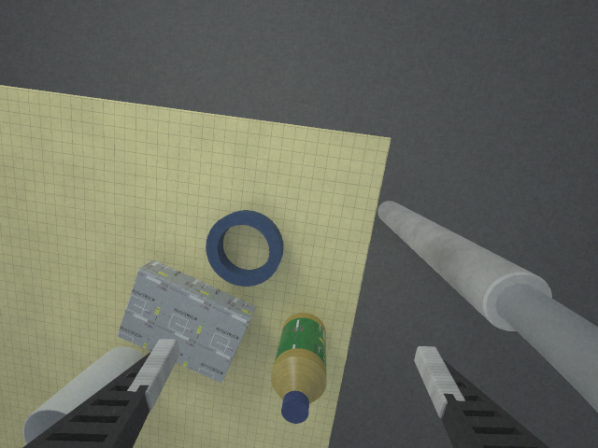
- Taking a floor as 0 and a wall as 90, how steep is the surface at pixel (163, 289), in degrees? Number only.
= 0
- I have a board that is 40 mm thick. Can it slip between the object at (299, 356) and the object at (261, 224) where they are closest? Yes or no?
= yes
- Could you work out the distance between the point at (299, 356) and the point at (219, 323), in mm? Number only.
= 140
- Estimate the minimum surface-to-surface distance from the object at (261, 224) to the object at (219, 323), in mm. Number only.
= 31
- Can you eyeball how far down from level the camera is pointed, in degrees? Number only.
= 77
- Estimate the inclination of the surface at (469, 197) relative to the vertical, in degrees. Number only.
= 90
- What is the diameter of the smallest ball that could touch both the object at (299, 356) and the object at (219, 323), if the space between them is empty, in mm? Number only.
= 51
